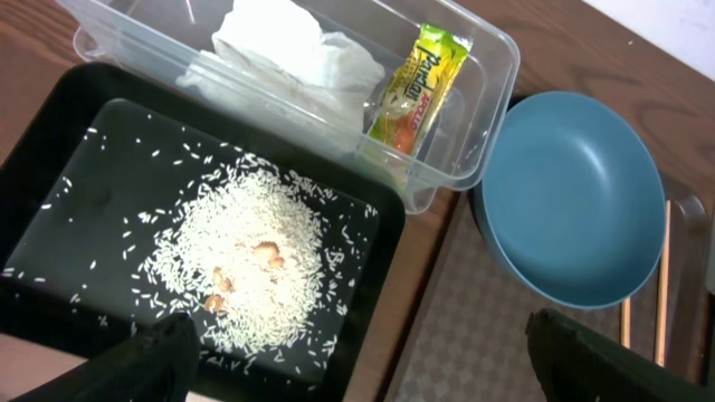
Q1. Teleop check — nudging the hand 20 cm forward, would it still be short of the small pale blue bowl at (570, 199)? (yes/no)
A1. Yes

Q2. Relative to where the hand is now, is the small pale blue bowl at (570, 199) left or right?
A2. Right

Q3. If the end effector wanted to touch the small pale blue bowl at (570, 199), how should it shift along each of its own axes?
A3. 22.2 cm to the right, then 9.3 cm down, then 27.3 cm forward

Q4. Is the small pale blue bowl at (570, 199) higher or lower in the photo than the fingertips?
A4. Higher

